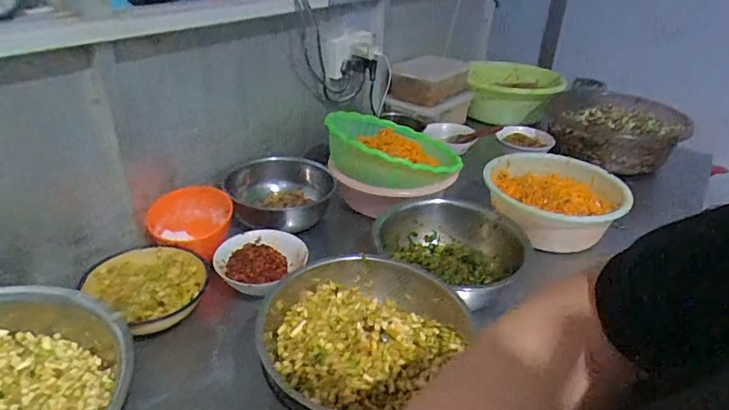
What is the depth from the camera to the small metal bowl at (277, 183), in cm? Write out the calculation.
Edge pixels: (222, 188), (335, 188)
Physical size across the line of sight ≈ 22.7 cm
Size in the image = 335 - 222 = 113 px
Focal length ≈ 480 px
Depth = focal length × physical size / size in the image = 480 × 22.7 / 113 = 96.4 cm
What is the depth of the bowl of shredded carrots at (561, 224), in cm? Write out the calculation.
Edge pixels: (490, 202), (633, 202)
Physical size across the line of sight ≈ 29.1 cm
Size in the image = 633 - 490 = 143 px
Depth = focal length × physical size / size in the image = 480 × 29.1 / 143 = 97.7 cm
